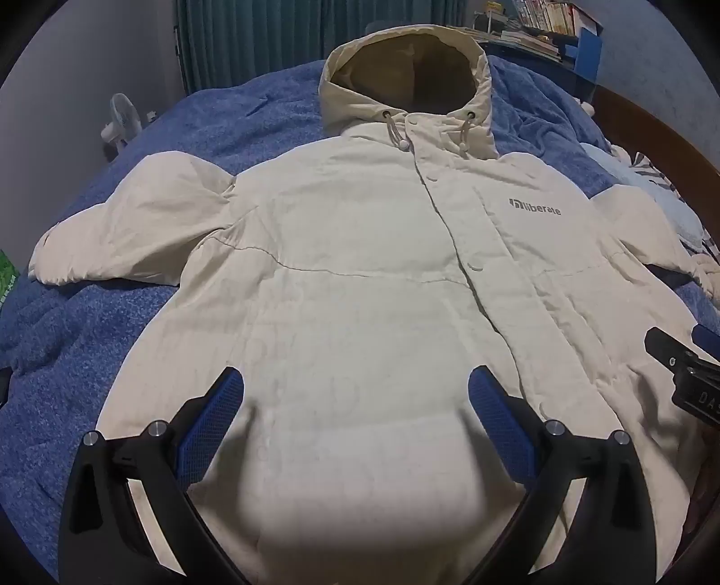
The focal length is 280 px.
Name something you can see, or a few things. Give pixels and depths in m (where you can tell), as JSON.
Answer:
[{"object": "blue blanket", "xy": [90, 324]}, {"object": "cream hooded jacket", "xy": [360, 279], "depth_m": 0.215}]

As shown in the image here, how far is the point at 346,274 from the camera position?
0.219 m

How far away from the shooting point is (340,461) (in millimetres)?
107

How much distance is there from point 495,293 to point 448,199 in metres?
0.139

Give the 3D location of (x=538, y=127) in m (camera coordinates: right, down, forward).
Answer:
(0.470, -0.433, 0.514)

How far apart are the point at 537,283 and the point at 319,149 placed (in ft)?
1.018

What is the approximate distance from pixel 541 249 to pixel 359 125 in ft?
1.030

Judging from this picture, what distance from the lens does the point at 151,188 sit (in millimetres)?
217

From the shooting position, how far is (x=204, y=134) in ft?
1.354

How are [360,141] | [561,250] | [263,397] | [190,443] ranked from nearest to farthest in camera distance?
[190,443]
[263,397]
[561,250]
[360,141]

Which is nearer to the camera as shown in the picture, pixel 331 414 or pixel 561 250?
pixel 331 414

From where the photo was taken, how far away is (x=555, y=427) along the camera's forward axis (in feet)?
0.197

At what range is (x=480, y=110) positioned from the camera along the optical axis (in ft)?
1.056

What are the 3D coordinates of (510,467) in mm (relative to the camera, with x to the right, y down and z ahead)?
(47, 54, 64)

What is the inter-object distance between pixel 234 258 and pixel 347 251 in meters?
0.095

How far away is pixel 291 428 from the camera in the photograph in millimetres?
118

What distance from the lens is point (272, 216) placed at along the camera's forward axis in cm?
24.4
